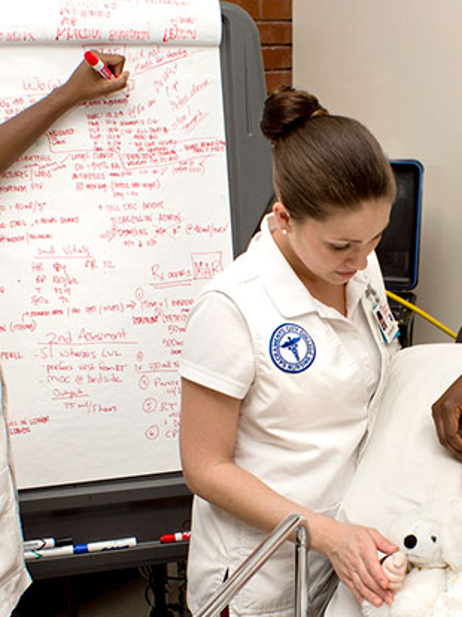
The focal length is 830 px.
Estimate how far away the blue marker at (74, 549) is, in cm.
163.8
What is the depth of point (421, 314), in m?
2.444
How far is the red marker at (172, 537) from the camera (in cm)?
169.0
